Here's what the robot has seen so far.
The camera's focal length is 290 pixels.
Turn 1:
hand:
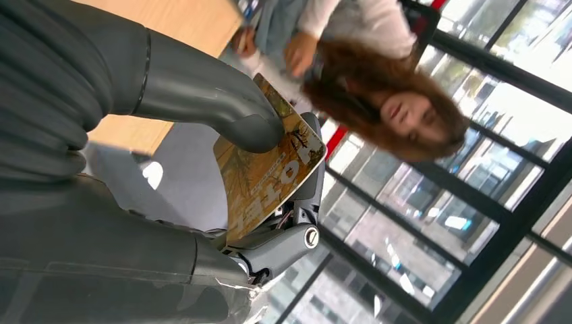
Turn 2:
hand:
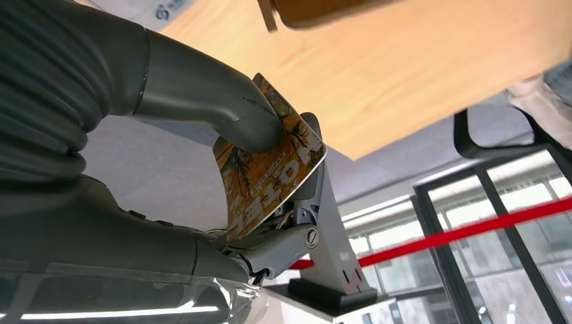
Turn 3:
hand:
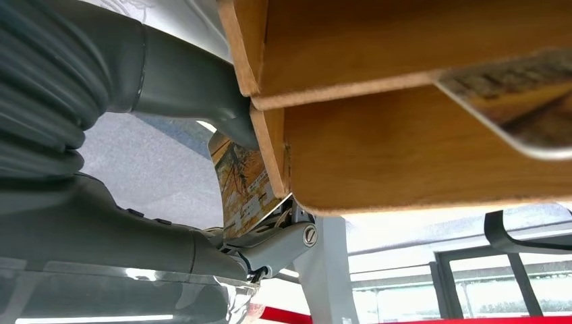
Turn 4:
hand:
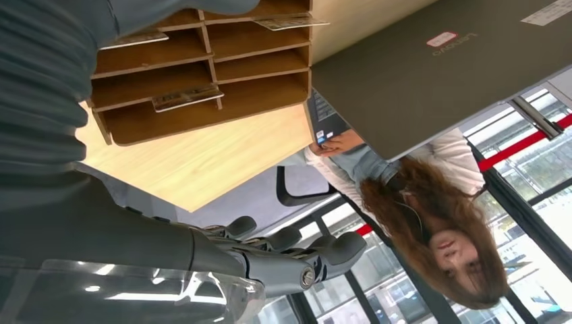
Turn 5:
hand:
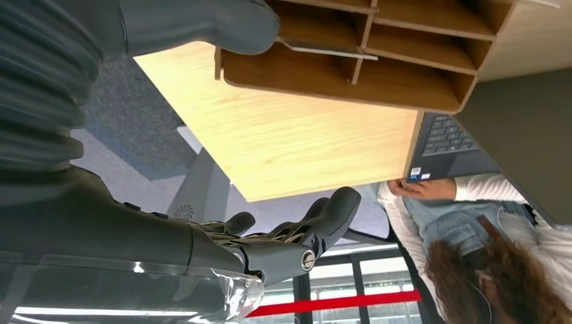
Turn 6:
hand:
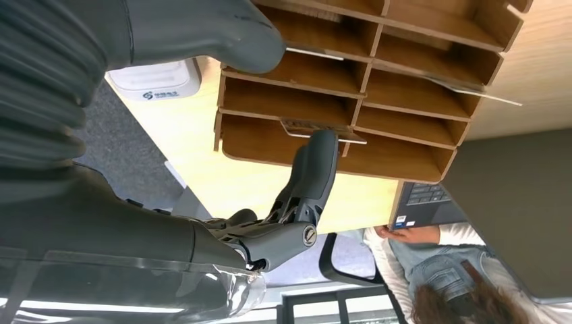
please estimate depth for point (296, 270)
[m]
~2.86 m

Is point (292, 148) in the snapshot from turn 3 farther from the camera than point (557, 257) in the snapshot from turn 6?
no

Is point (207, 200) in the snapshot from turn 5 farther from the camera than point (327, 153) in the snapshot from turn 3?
yes

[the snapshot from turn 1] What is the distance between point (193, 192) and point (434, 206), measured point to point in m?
~2.03 m

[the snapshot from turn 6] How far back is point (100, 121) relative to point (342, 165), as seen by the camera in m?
~1.13 m

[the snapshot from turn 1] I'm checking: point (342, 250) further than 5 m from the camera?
no

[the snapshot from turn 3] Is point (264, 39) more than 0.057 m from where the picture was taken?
yes

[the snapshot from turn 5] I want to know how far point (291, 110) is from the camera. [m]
~0.43 m

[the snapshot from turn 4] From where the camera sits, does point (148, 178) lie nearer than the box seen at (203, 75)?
no

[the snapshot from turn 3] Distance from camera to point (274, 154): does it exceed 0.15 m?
no

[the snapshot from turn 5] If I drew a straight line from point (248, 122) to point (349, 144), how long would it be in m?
~0.18 m

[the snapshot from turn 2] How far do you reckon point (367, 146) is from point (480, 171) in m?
~3.03 m

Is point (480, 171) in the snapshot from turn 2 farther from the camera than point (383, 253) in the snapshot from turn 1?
yes

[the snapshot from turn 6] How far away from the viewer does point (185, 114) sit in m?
~0.36 m

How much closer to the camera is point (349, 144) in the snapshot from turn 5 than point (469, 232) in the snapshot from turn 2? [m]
0.70 m

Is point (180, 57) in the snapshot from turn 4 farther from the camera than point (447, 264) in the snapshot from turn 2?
no

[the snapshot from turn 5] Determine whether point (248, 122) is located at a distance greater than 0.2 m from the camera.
yes

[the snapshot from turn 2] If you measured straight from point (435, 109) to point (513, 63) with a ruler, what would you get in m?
~0.11 m

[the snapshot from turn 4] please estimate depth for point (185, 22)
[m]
~0.23 m

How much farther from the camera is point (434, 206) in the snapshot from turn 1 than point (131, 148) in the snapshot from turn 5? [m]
0.74 m

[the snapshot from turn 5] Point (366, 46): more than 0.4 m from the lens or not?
no

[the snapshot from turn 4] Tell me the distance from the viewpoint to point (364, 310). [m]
~2.49 m

